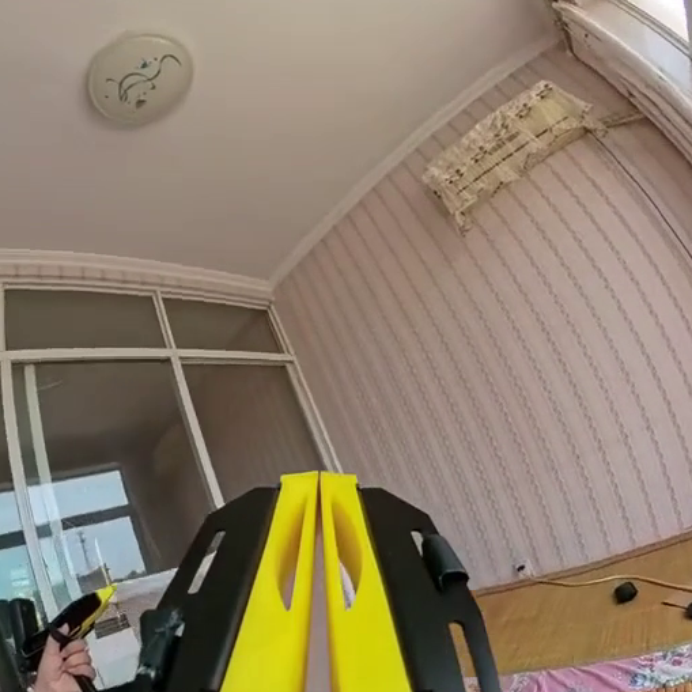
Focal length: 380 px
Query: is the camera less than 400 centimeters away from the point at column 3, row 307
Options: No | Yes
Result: Yes
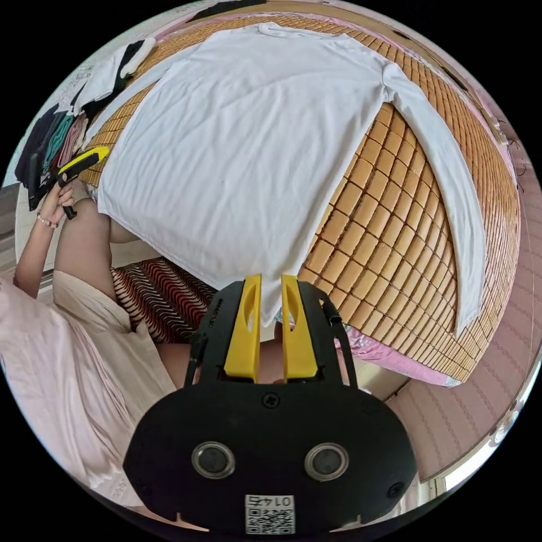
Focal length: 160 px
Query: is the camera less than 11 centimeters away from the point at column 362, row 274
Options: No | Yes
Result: No
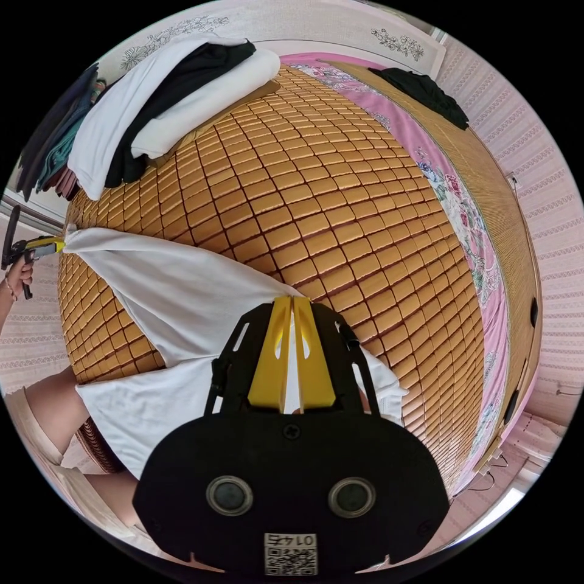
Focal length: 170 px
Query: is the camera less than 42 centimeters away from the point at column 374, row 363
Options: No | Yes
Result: Yes
